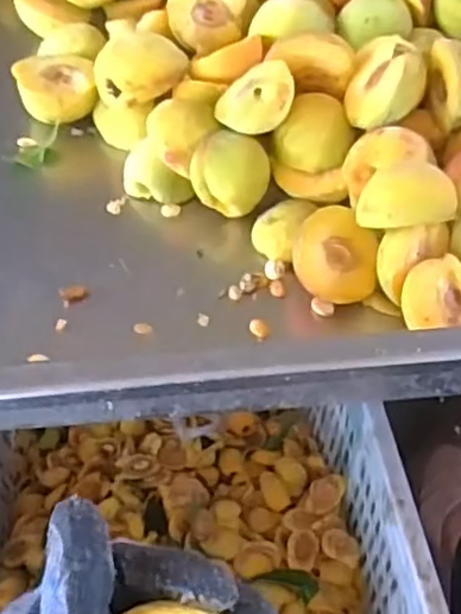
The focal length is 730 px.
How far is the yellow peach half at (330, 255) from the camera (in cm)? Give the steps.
Edges: (335, 205), (335, 305)
Real size ≈ 6.6 cm
Apparent size = 305 - 205 = 100 px
Distance from the camera = focal length · real size / apparent size = 730 · 6.6 / 100 = 48.2 cm
